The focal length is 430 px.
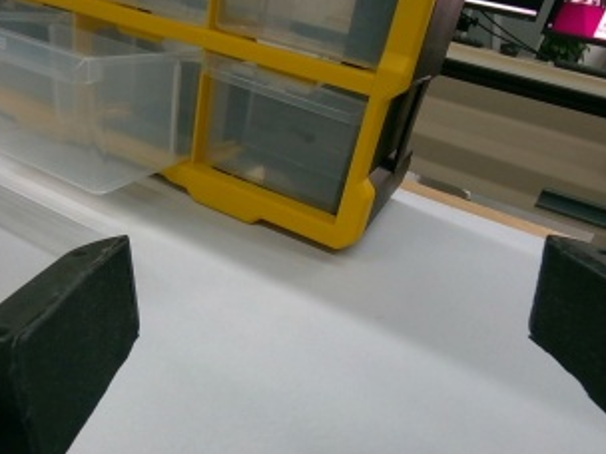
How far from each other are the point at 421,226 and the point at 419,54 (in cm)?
16.4

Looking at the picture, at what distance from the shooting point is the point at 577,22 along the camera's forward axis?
4.542 ft

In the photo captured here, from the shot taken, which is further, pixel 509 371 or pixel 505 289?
pixel 505 289

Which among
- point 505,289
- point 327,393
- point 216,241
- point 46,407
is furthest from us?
point 505,289

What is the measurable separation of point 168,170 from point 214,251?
3.58 inches

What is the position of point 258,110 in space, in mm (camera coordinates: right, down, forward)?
(-30, -79, 291)

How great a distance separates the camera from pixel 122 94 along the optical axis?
0.798 ft

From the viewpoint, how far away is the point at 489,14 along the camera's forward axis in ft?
5.280

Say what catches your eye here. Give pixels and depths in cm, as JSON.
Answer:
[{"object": "yellow-and-black drawer organizer", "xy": [313, 84], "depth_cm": 26.3}]

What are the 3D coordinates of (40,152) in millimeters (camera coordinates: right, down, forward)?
(-161, -46, 261)

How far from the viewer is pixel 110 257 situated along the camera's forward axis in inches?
3.03

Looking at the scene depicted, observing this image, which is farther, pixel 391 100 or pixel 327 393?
pixel 391 100

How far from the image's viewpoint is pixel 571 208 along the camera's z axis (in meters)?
1.264

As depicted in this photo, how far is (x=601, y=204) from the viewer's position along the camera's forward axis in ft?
4.032

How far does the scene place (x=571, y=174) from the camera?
123.1 centimetres

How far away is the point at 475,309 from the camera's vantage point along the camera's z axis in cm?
27.4

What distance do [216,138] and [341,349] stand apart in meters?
0.178
